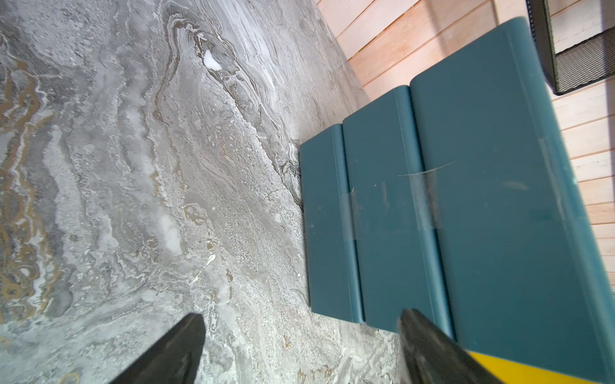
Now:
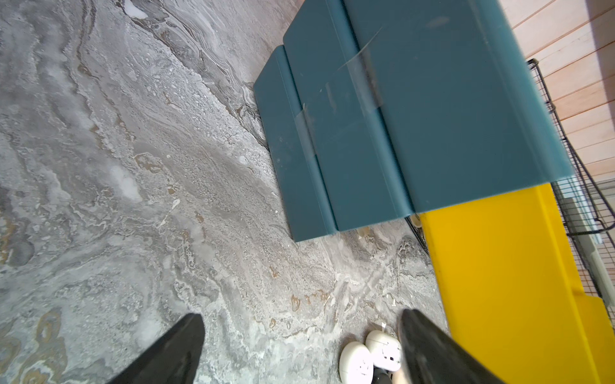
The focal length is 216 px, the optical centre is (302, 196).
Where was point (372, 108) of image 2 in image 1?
[428, 226]
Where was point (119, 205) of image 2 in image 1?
[160, 257]
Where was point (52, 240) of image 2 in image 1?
[91, 291]
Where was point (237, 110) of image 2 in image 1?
[281, 167]
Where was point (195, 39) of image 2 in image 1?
[257, 94]
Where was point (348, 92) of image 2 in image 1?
[405, 201]
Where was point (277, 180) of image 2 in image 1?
[304, 242]
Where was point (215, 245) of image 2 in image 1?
[238, 308]
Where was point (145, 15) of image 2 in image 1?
[220, 67]
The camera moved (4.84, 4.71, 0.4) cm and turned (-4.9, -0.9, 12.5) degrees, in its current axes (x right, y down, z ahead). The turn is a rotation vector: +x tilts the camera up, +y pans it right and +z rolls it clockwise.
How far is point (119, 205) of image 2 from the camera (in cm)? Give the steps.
In image 1: (160, 257)
Lens distortion: small
With the camera's turn undone = (160, 257) rotated by (4.9, 0.9, -12.5) degrees = (182, 265)
Shift in x = 182 - 119 = 63 px
Pixels from centre = 182 - 302 = -120 px
Depth = (focal length × move right - pixels from centre × move ahead) / shift = (216 × 4.84 - (-120) × 0.4) / 63 = (1045.44 - (-48)) / 63 = 1093.44 / 63 = 17.4 cm
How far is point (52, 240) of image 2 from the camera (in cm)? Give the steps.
In image 1: (91, 291)
Lens distortion: small
With the camera's turn undone = (91, 291) rotated by (4.9, 0.9, -12.5) degrees = (128, 309)
Shift in x = 128 - 52 = 76 px
Pixels from centre = 128 - 302 = -174 px
Depth = (focal length × move right - pixels from centre × move ahead) / shift = (216 × 4.84 - (-174) × 0.4) / 76 = (1045.44 - (-69.6)) / 76 = 1115.04 / 76 = 14.7 cm
